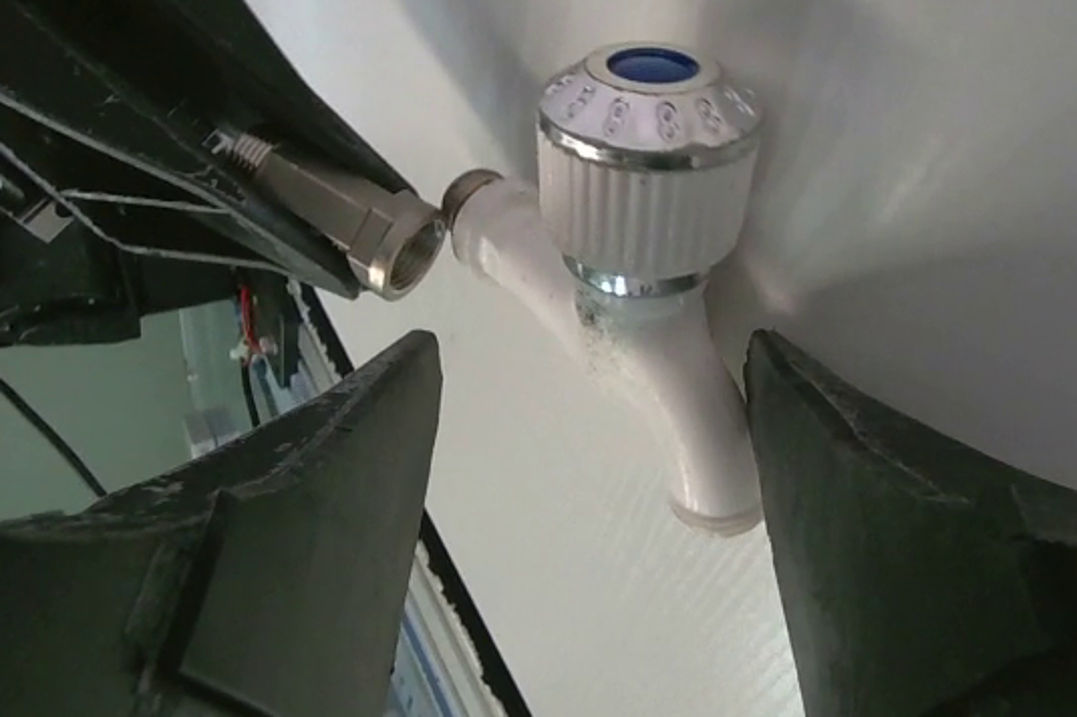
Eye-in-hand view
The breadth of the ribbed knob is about 3 centimeters.
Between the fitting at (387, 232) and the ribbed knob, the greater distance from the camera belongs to the fitting.
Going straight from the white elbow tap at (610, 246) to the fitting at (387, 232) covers 8 centimeters.
